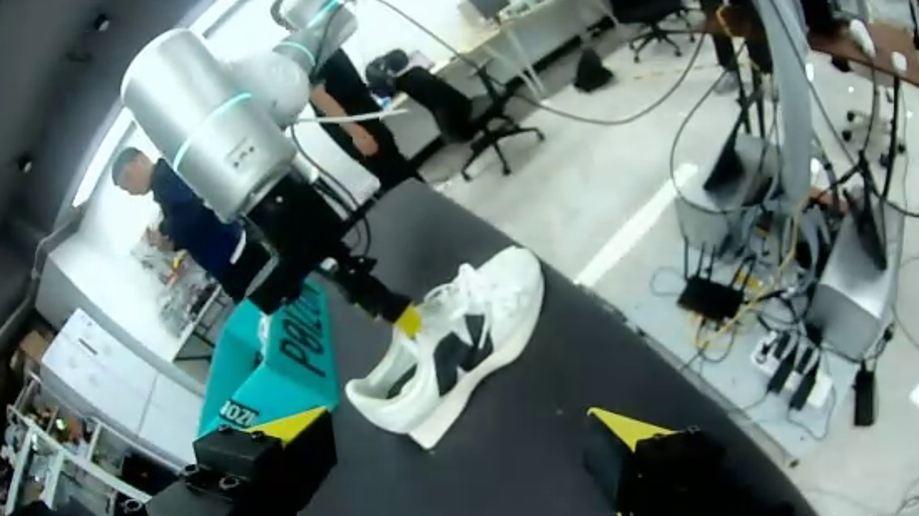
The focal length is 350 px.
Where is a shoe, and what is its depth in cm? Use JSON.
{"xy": [480, 319], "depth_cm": 39.8}
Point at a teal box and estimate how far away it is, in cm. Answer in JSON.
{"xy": [276, 378], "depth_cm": 48.5}
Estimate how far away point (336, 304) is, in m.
0.798
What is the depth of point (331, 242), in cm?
29.8
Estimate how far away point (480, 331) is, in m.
0.399
